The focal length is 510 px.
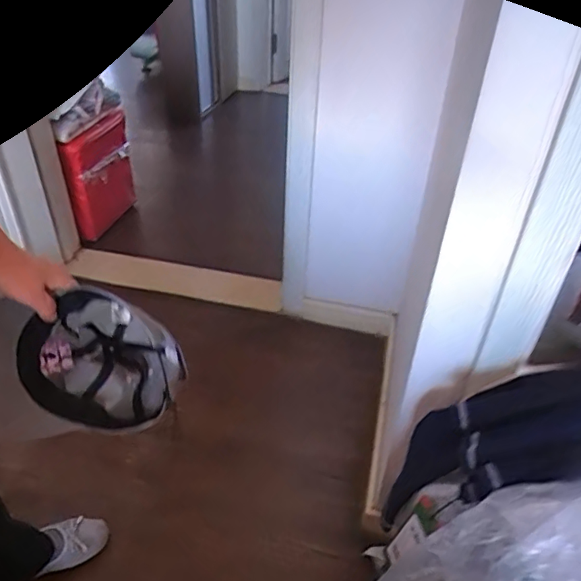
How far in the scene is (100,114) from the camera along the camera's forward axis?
1.610m

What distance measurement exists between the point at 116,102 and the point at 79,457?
1165mm

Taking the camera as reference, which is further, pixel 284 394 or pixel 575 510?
pixel 284 394

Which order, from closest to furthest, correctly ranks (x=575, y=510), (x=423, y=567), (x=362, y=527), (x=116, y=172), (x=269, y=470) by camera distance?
(x=575, y=510) < (x=423, y=567) < (x=362, y=527) < (x=269, y=470) < (x=116, y=172)

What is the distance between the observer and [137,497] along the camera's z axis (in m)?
1.012

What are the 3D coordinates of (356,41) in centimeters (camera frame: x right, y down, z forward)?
(13.0, -49.2, 100.2)

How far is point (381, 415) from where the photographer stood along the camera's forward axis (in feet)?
3.824

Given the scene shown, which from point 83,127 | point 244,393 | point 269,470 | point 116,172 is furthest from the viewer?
point 116,172

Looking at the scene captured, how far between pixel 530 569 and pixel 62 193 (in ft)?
5.067

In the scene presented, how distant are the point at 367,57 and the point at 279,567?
3.265 ft

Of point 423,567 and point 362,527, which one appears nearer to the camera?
point 423,567

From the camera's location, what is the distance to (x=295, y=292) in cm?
141.7

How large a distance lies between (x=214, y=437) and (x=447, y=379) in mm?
589

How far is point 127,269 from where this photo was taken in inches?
64.64

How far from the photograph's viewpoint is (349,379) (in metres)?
1.321

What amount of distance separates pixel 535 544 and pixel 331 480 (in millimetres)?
677

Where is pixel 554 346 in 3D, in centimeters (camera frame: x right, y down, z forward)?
(48.8, 10.4, 93.7)

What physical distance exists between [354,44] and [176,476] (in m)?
0.944

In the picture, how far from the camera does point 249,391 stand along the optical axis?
1.267 m

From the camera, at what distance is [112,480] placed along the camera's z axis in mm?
1031

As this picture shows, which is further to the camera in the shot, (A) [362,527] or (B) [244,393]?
(B) [244,393]

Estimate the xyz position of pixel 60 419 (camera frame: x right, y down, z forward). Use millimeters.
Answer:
(-264, 149, 584)

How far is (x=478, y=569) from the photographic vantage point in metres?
0.442
